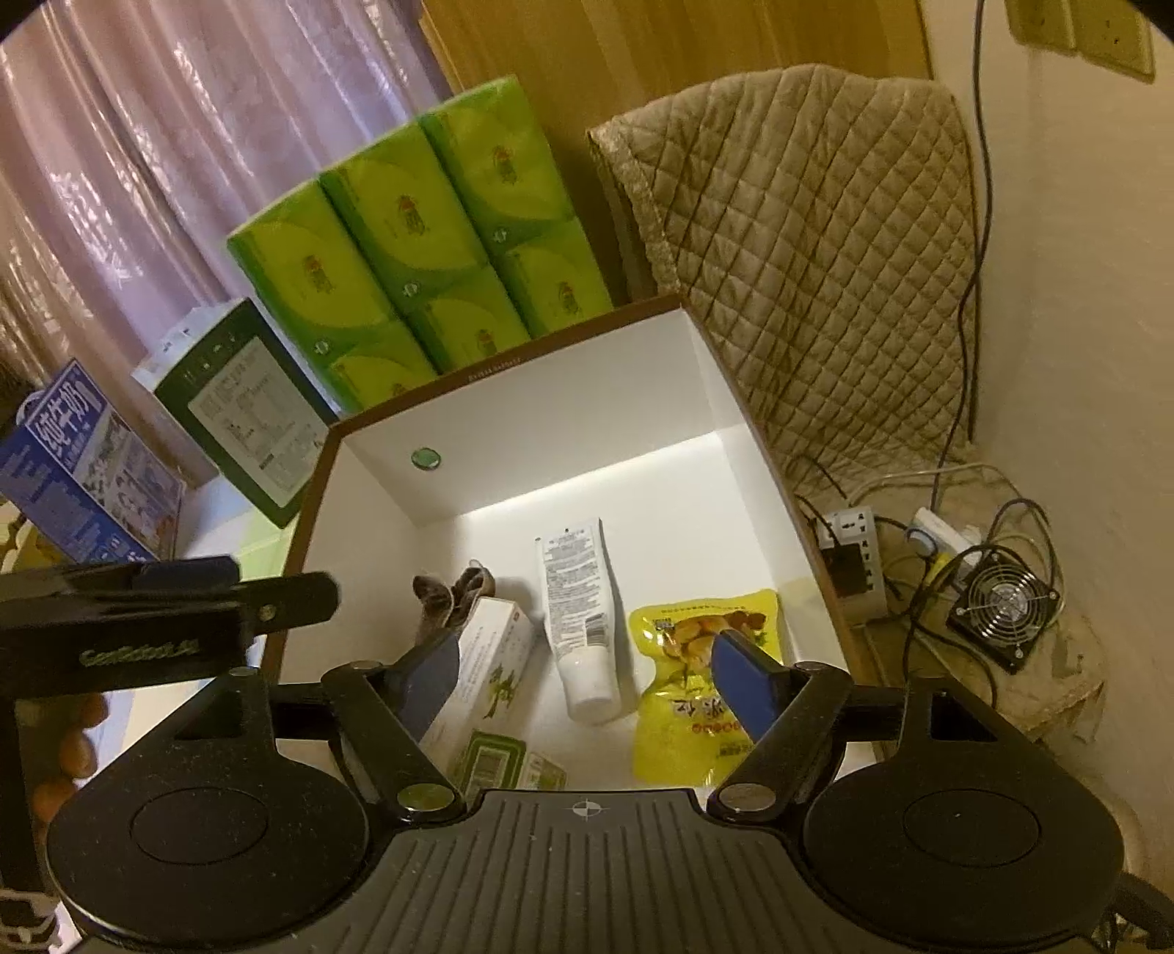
<question>Suppose this photo were printed on window glass so it reads correctly from indoors. Seen from indoors, is the scrunchie to the right or left of the snack pack?</question>
<answer>Left.</answer>
<question>If the wrist camera rolled 180 degrees about its lens axis, on which side of the scrunchie would the snack pack appear, left or right?</question>
<answer>Left.</answer>
